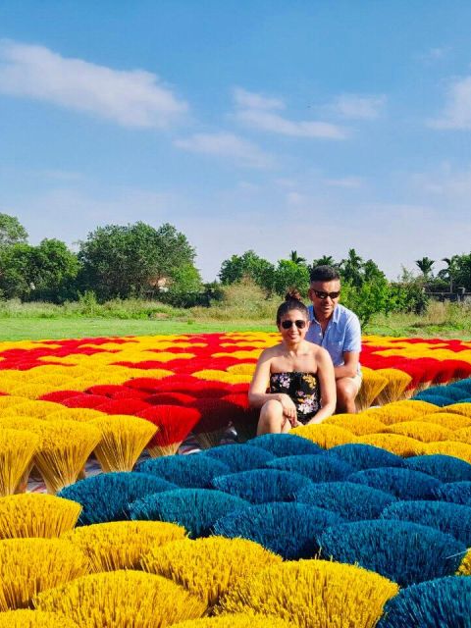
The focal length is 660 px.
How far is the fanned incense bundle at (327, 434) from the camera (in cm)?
379.3
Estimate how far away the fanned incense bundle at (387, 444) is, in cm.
354.7
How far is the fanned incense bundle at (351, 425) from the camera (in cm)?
414.8
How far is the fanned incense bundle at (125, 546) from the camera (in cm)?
212.5
